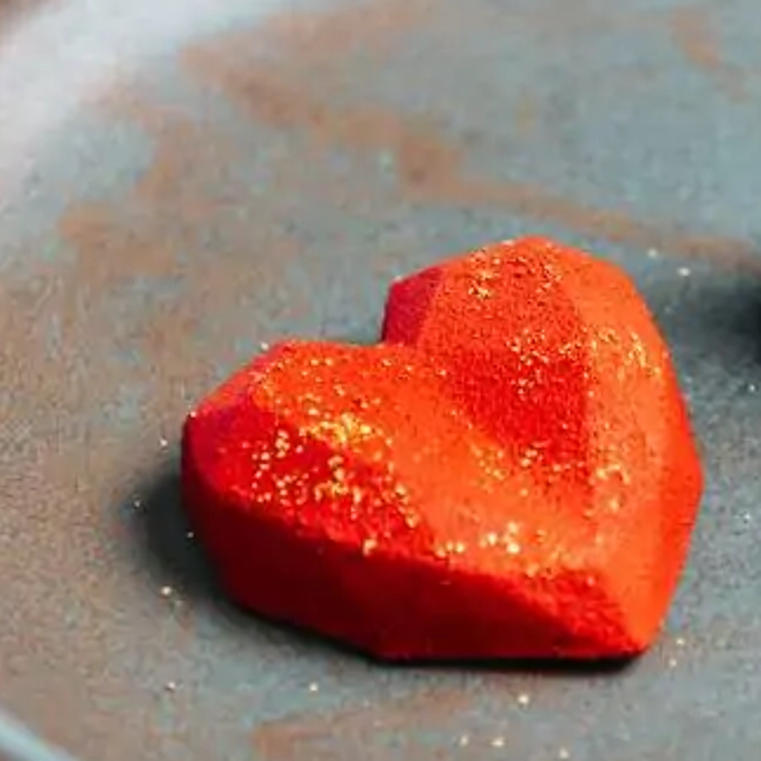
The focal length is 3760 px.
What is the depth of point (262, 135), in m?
0.580
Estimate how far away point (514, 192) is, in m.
0.577
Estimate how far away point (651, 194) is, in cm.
57.8
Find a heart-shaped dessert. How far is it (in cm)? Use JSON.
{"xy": [458, 470], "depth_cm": 51.4}
